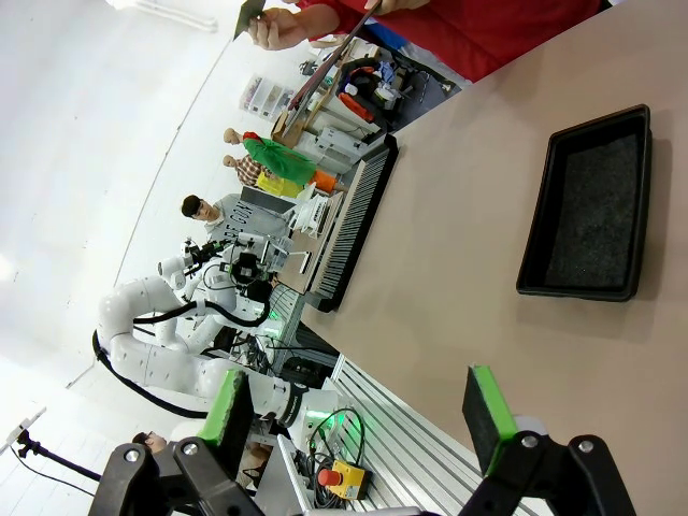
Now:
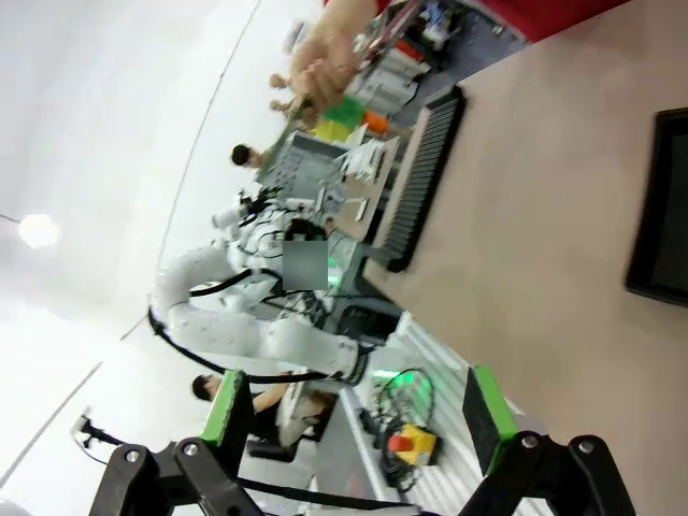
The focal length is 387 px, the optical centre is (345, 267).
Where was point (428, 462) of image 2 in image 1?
[357, 496]
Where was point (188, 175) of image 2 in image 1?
[140, 225]
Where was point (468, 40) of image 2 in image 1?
[418, 99]
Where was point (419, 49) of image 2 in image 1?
[370, 109]
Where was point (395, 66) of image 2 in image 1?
[345, 125]
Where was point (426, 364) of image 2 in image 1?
[357, 404]
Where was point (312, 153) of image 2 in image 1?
[261, 207]
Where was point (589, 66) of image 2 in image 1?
[502, 106]
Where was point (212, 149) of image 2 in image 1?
[164, 200]
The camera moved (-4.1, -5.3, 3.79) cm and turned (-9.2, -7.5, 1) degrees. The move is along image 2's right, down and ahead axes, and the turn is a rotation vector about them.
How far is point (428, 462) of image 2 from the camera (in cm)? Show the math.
In image 1: (357, 496)
Lens distortion: too large to triangulate
Depth by eye ≈ 76.7 cm
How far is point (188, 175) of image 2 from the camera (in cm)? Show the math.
In image 1: (140, 225)
Lens distortion: too large to triangulate
Depth by eye ≈ 498.0 cm
